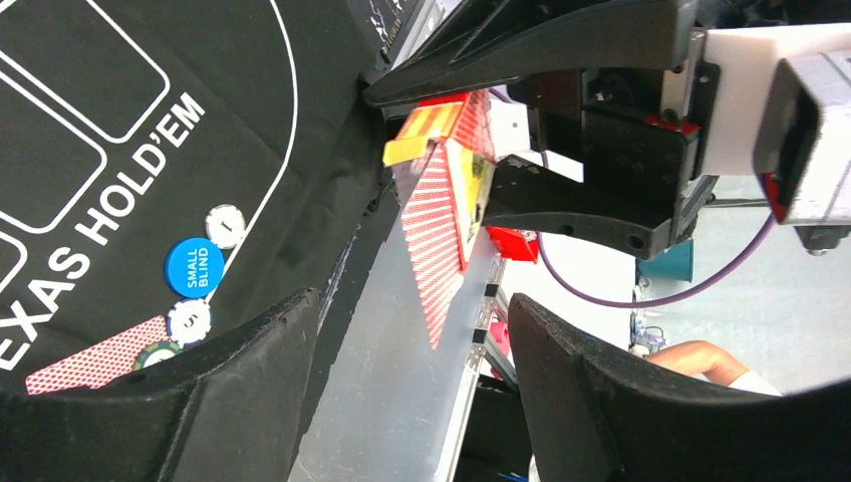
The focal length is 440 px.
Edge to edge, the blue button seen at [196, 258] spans 47 millimetres.
